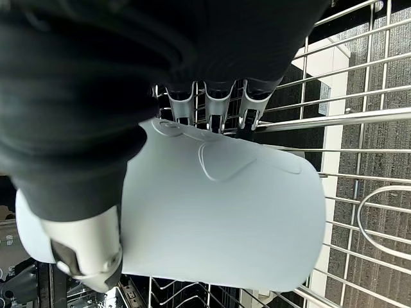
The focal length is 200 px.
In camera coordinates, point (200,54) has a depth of 5.9 centimeters.
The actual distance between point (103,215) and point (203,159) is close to 5.5 centimeters.
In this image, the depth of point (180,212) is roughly 9.7 centimeters.
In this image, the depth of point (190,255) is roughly 10.1 centimeters.
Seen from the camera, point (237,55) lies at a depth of 6.1 centimeters.
